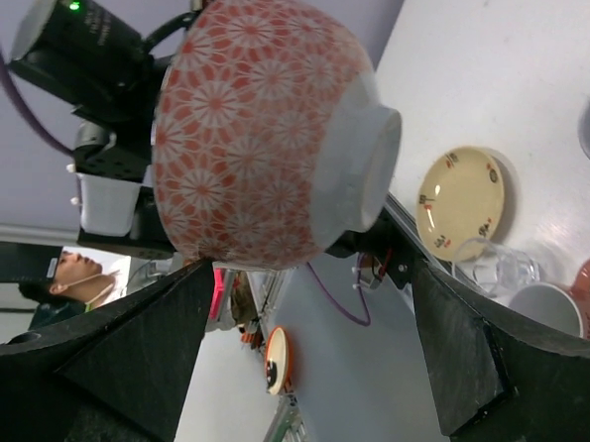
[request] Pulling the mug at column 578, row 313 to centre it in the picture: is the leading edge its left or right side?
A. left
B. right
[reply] A
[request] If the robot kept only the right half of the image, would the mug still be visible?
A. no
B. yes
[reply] B
